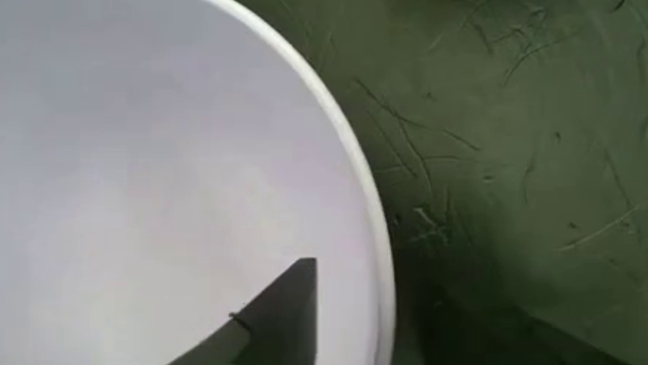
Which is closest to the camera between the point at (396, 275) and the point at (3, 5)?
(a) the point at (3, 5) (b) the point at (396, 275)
(a)
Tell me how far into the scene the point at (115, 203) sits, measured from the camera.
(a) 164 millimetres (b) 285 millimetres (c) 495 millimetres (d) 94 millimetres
(a)
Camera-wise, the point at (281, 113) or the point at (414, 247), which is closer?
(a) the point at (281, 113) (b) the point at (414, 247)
(a)
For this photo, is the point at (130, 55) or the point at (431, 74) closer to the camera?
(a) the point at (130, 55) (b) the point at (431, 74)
(a)
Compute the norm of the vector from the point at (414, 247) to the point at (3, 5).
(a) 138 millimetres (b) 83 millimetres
(a)
